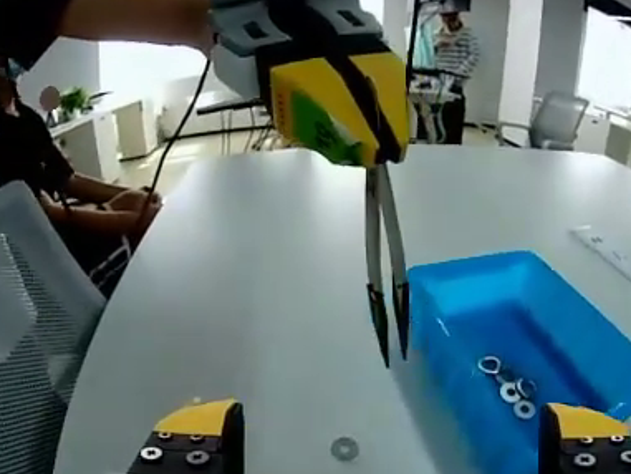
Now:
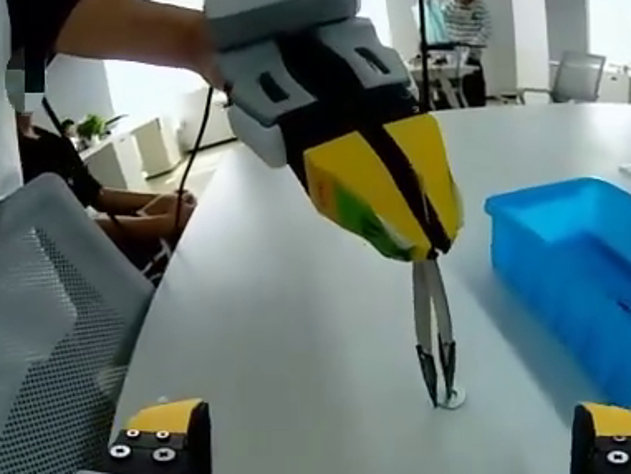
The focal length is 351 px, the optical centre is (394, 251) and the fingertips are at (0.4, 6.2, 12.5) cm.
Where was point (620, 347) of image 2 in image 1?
[500, 437]
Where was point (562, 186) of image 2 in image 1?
[491, 259]
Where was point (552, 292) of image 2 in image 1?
[452, 371]
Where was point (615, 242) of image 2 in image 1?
[539, 317]
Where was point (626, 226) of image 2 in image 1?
[551, 304]
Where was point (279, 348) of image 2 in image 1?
[212, 369]
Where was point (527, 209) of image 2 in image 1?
[448, 281]
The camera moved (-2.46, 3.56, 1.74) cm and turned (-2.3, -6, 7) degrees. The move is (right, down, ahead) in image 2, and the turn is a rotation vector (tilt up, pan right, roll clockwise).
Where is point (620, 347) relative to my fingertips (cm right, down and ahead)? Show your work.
Match in image 1: (500, 437)
Lens distortion: too large to triangulate
Estimated depth ≈ 13.6 cm
Right of the camera ≈ 10.6 cm
Down from the camera ≈ 4.5 cm
Offset = (right, down, depth) - fingertips = (10.6, 4.5, 13.6) - (0.4, 6.2, 12.5) = (10.2, -1.7, 1.1) cm
Would closing now pinch that exact spot? no
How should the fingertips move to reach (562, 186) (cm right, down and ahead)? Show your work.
Match in image 1: (491, 259)
Lens distortion: too large to triangulate
Estimated depth ≈ 25.2 cm
Right of the camera ≈ 13.3 cm
Down from the camera ≈ -5.2 cm
Offset = (right, down, depth) - fingertips = (13.3, -5.2, 25.2) - (0.4, 6.2, 12.5) = (12.9, -11.4, 12.7) cm
Would closing now pinch that exact spot? no
